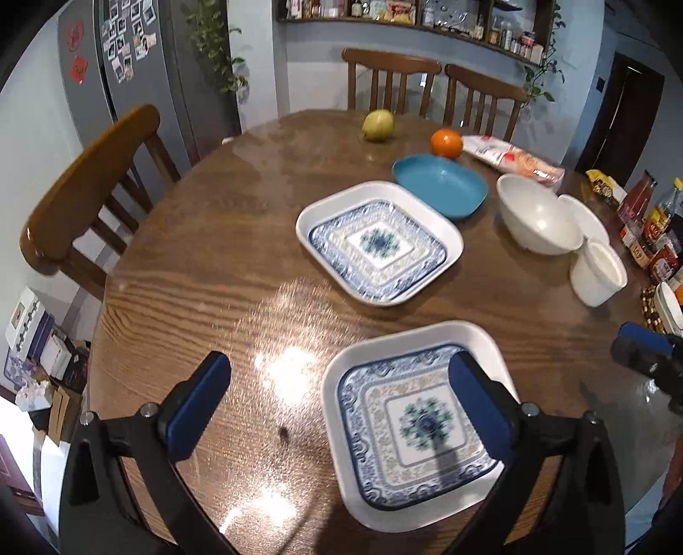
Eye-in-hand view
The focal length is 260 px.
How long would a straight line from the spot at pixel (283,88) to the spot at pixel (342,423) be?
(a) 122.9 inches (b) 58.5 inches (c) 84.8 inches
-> b
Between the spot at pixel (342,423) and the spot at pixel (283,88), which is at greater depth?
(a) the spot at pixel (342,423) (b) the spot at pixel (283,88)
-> b
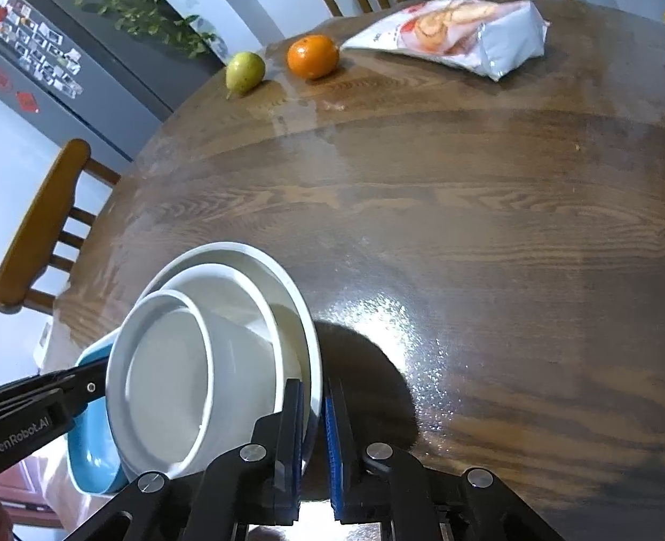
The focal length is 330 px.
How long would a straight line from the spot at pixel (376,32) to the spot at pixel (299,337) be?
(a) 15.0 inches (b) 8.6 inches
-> a
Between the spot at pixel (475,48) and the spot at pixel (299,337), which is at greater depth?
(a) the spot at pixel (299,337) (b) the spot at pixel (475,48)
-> b
